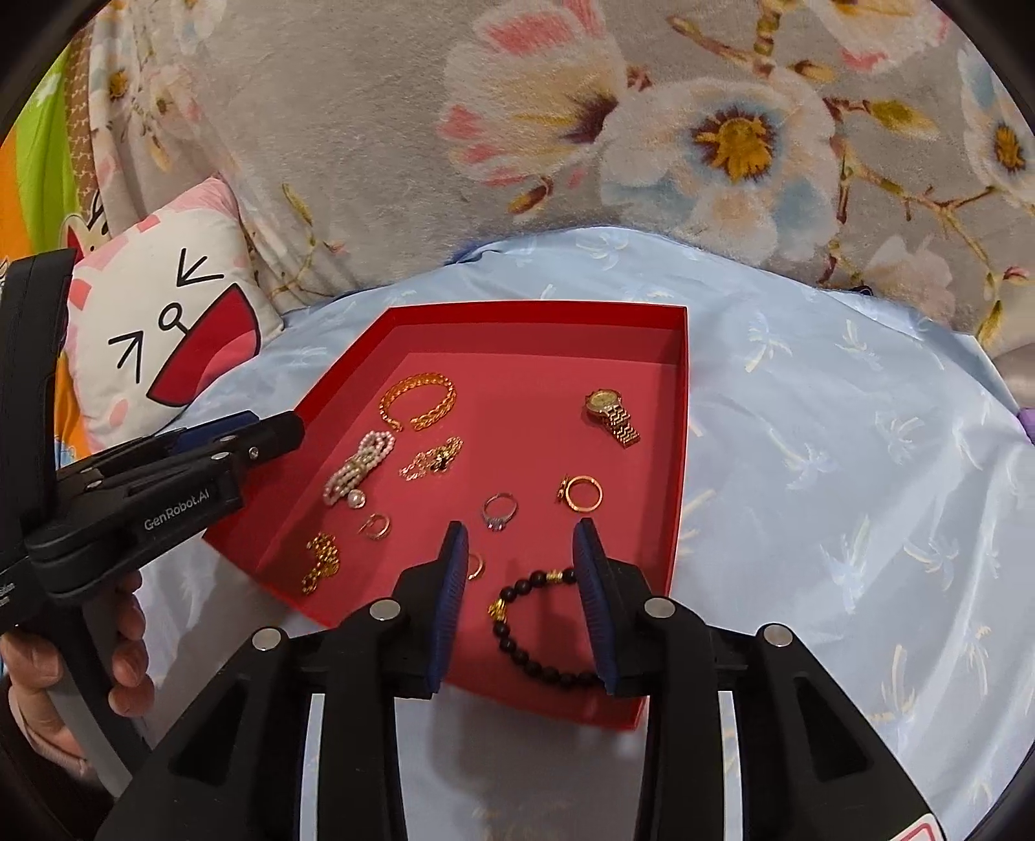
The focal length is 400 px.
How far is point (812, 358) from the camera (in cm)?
23.0
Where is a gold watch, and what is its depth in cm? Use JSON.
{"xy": [612, 415], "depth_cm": 23.2}
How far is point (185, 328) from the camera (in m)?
0.364
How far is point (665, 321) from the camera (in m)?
0.249
